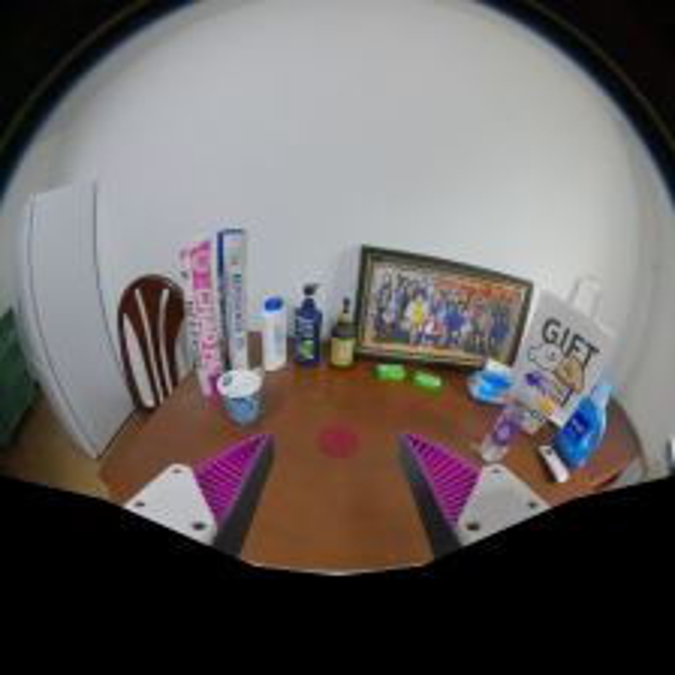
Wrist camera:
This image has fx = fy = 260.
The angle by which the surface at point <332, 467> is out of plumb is 90°.
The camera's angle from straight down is 62°.
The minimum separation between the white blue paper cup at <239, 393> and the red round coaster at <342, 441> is 131 mm.
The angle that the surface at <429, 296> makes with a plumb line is 12°.
